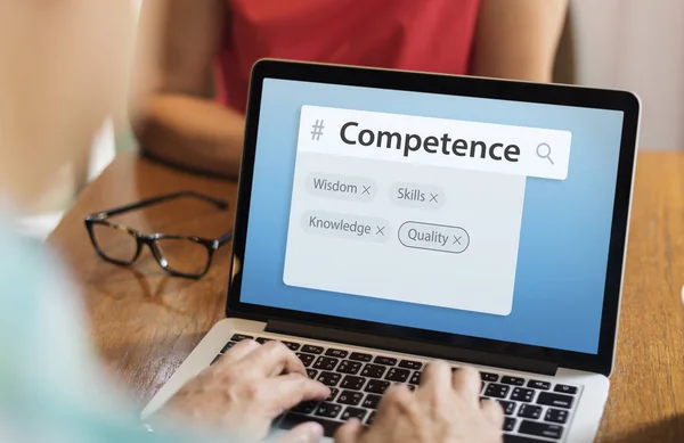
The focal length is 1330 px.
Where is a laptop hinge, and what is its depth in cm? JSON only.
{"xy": [412, 347], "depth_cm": 101.8}
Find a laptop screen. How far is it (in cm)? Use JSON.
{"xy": [432, 212], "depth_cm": 101.7}
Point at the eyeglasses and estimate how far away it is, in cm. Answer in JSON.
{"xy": [159, 244], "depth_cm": 124.4}
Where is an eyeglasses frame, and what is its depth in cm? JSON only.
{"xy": [155, 236], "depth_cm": 120.1}
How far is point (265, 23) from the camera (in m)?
1.578
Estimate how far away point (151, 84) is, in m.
1.552
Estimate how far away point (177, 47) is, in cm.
157.8
